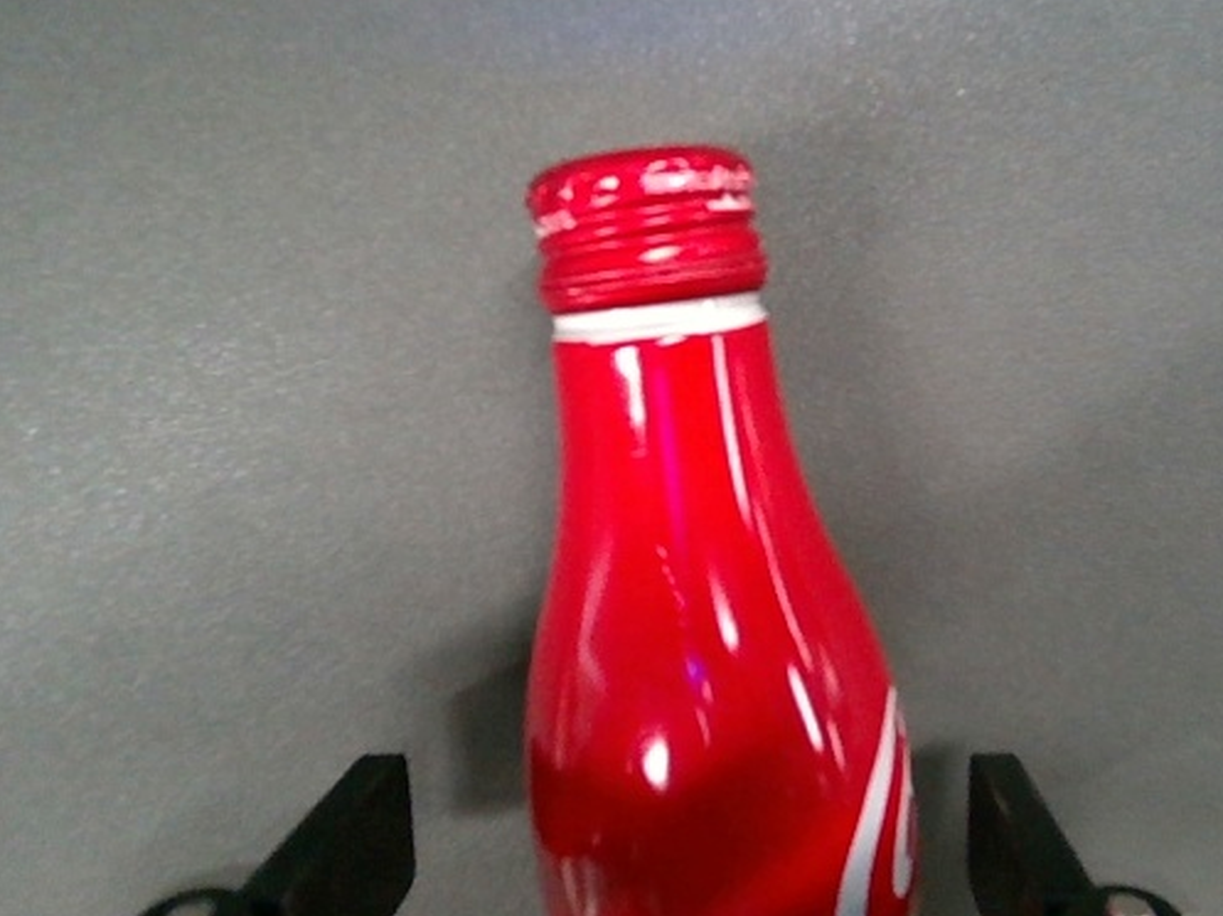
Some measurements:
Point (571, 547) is 2.1 cm above the table.
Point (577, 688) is 2.6 cm above the table.
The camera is 14.1 cm above the table.
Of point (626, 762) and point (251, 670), point (626, 762) is higher.
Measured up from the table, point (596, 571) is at 2.5 cm.
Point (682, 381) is 2.6 cm above the table.
